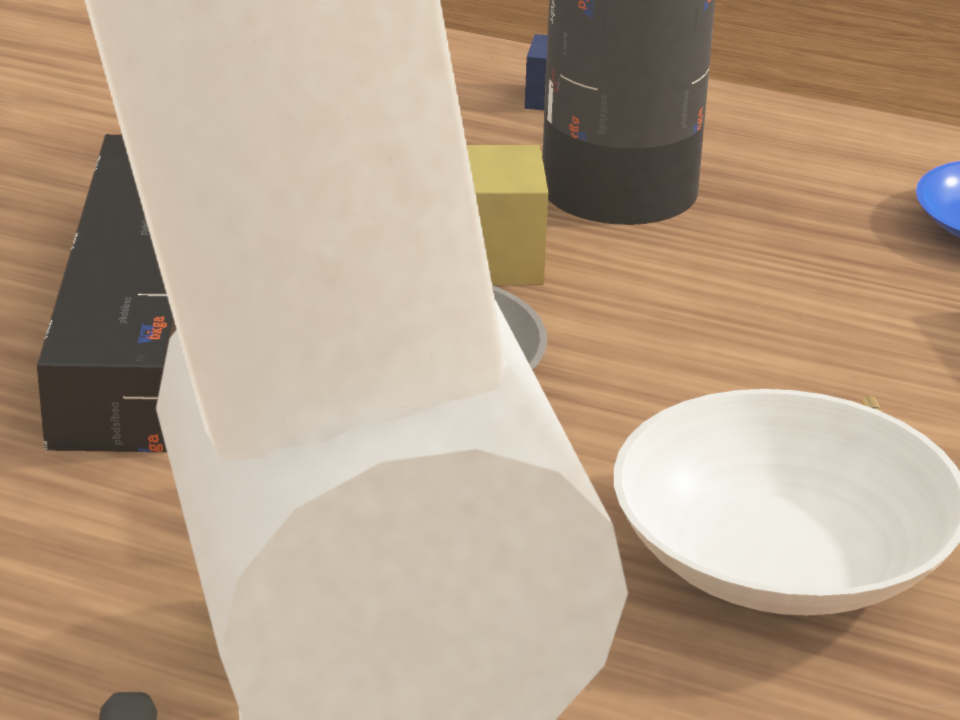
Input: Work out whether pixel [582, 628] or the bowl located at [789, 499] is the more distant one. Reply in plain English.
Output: The bowl located at [789, 499] is deeper.
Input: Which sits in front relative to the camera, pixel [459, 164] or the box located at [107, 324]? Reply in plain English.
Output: Going with pixel [459, 164].
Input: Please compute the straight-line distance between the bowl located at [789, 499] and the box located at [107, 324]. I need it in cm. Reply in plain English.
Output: Roughly 27.5 cm in a straight line.
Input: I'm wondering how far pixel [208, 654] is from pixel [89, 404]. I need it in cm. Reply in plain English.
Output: My estimate is 13.7 cm.
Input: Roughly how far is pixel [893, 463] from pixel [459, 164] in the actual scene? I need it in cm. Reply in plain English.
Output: approx 37.6 cm
